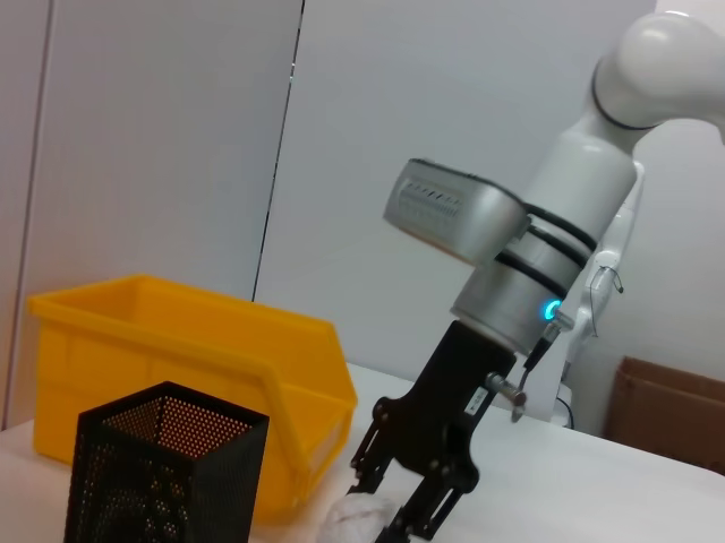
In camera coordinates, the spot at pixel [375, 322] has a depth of 881 mm.
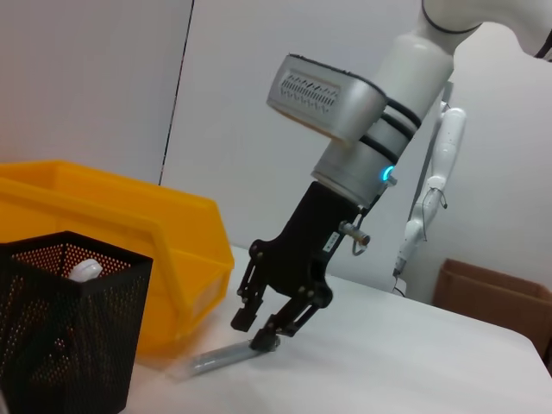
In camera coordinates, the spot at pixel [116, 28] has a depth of 661 mm.
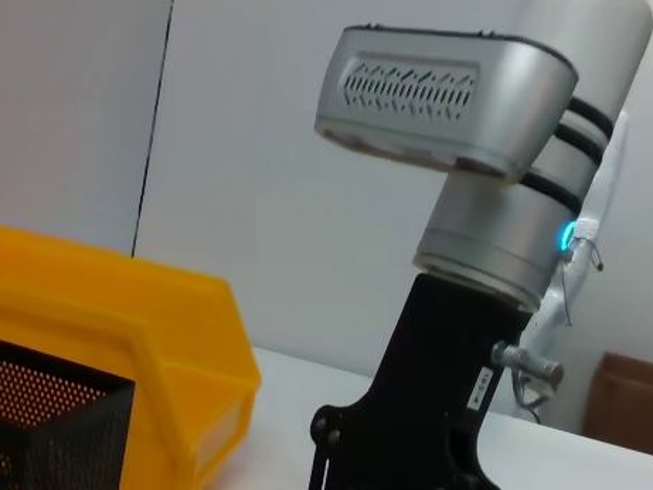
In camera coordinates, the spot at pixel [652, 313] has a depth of 2807 mm.
